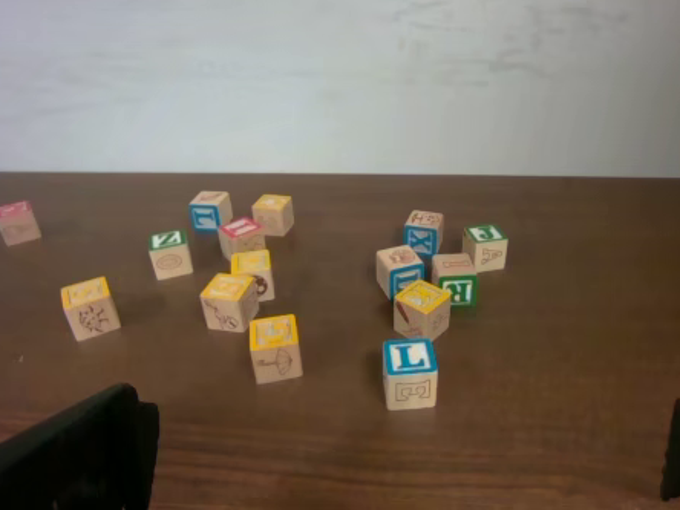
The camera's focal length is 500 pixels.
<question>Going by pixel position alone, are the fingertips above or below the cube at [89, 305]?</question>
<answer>Below.</answer>
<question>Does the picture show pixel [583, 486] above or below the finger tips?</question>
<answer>Below.</answer>
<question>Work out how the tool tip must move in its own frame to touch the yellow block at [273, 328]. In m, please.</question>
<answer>Left by 0.077 meters, then down by 0.125 meters, then forward by 0.203 meters.</answer>
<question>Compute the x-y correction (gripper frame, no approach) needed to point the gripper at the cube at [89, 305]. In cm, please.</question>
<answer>Left by 22.1 centimeters, then down by 12.9 centimeters.</answer>
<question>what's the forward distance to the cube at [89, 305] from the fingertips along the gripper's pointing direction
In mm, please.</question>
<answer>236 millimeters.</answer>
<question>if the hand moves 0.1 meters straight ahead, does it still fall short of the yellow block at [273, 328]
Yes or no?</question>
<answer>Yes.</answer>
